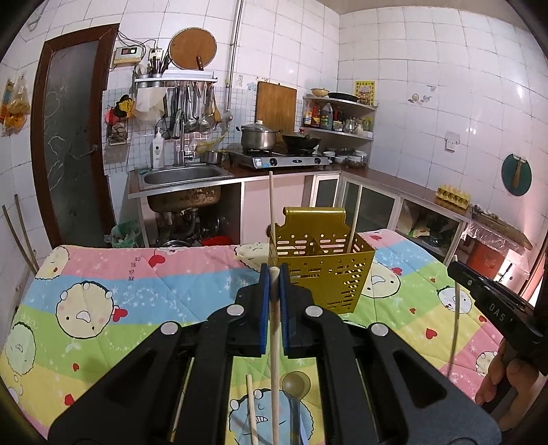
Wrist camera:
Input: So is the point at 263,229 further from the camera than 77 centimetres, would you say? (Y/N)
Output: Y
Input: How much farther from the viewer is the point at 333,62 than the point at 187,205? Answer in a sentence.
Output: The point at 333,62 sits 80.2 centimetres further back.
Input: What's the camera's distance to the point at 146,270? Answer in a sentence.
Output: I'd say 36.9 centimetres.
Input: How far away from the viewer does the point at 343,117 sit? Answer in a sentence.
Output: Its depth is about 190.0 centimetres.
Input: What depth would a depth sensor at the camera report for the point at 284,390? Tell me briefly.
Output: Depth: 19.8 centimetres.
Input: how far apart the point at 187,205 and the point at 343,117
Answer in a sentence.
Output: My estimate is 171.5 centimetres.
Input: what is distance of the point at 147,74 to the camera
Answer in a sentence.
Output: Its depth is about 94.9 centimetres.
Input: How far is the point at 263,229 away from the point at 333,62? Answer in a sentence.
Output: I get 205.4 centimetres.
